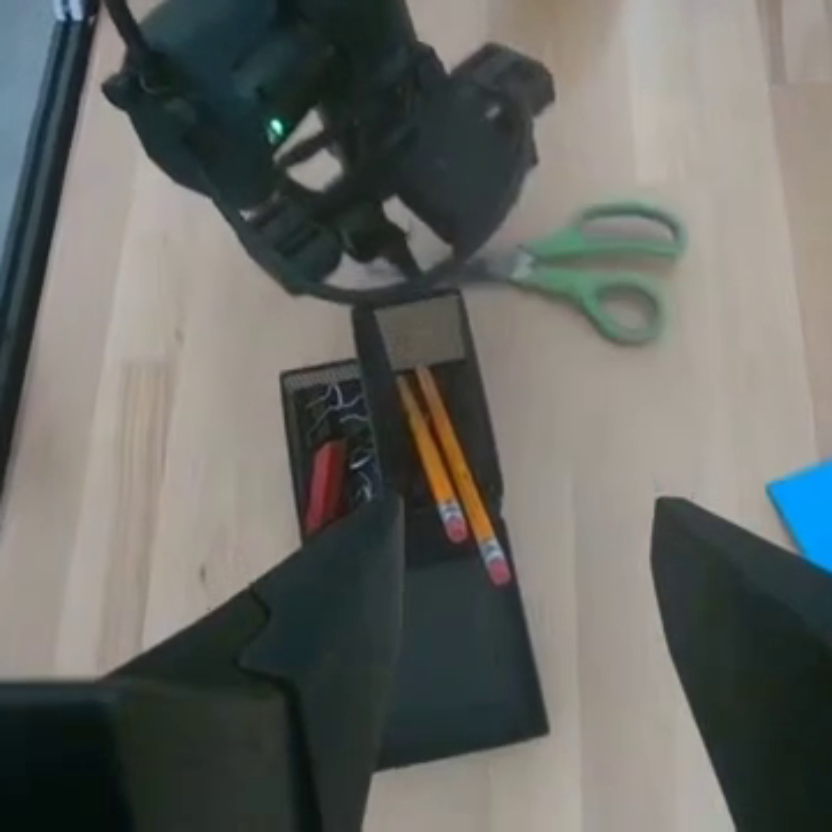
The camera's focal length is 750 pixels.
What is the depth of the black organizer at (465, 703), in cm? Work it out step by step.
Actual size ≈ 23.1 cm
Edges: (363, 307), (450, 757)
Size in the image = sqrt((450 - 363)^2 + (757 - 307)^2) = 458 px
Depth = focal length * actual size / size in the image = 750 * 23.1 / 458 = 37.8 cm
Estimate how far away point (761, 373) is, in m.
0.44
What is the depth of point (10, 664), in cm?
40.3
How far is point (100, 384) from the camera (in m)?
0.45
